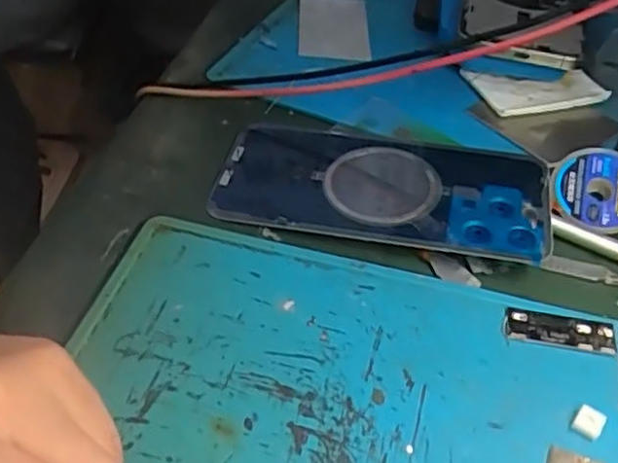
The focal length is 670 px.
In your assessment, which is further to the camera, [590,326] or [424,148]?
[424,148]

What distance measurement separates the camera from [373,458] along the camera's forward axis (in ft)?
0.752

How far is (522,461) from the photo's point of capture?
0.752 feet

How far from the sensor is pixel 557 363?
0.260 meters

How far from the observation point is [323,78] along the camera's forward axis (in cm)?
33.7

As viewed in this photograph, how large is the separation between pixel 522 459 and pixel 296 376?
0.278ft

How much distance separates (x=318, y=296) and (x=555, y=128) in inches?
7.88

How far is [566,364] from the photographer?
0.260 metres

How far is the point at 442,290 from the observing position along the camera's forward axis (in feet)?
0.937

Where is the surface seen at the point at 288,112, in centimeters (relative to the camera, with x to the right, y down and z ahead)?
(-1.1, -6.6, 37.3)

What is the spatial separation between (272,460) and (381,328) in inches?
2.77

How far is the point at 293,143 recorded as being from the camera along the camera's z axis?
37.1 centimetres

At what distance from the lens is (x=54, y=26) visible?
1361 mm

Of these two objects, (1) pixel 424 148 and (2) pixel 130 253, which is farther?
(1) pixel 424 148

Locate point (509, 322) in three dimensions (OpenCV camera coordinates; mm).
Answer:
(82, 37, 274)

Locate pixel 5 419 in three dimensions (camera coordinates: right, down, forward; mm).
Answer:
(-69, 43, 156)

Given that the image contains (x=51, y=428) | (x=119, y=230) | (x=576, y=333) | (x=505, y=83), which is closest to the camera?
(x=51, y=428)

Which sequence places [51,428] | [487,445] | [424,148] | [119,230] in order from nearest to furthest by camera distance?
1. [51,428]
2. [487,445]
3. [119,230]
4. [424,148]

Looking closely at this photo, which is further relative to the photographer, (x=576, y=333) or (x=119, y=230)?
(x=119, y=230)

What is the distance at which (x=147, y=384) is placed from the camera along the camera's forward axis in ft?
0.802

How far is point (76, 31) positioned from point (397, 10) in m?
1.060

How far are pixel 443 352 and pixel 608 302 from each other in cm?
8.6

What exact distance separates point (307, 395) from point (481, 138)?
0.588 feet
